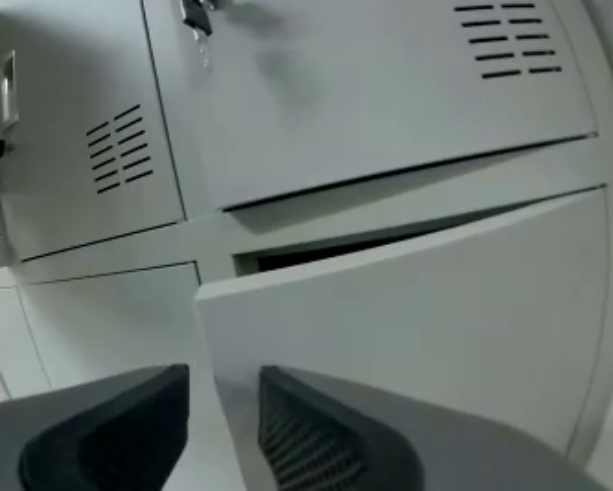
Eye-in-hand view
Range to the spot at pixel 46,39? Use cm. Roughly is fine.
17 cm
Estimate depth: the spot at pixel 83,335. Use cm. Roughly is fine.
22 cm
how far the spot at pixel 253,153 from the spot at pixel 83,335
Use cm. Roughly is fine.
26 cm
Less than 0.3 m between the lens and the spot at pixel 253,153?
Yes
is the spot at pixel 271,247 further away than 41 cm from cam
No
